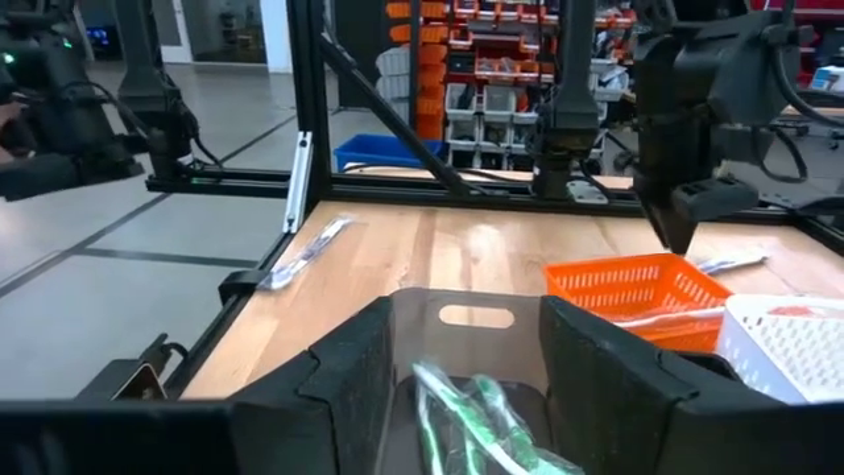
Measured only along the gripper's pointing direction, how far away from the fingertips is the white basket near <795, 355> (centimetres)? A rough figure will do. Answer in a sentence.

Along the gripper's pointing direction, the white basket near <795, 355> lies ahead of the fingertips by 19 cm.

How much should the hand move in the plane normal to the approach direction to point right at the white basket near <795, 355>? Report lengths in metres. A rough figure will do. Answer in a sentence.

To center the white basket near <795, 355> on the tool axis, the gripper moves 0.28 m to the right and 0.15 m down.

